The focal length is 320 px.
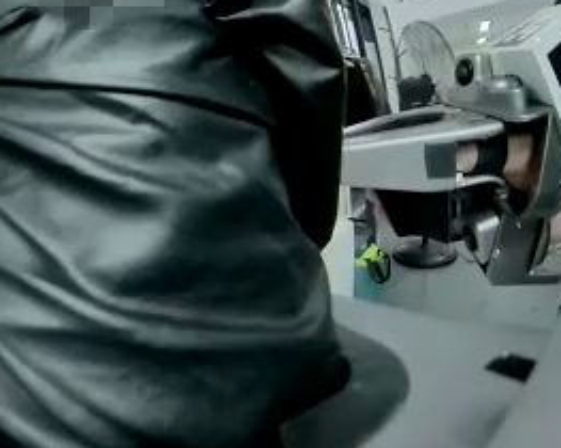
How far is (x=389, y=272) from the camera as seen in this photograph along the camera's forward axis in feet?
5.80

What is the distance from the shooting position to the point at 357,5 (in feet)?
15.90

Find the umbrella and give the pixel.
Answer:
(133, 222)

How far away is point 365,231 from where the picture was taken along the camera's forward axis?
2.42 m

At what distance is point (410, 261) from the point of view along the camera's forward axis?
237.7cm

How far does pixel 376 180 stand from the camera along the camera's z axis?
194mm

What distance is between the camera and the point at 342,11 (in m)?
4.24

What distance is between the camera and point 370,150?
0.611 ft
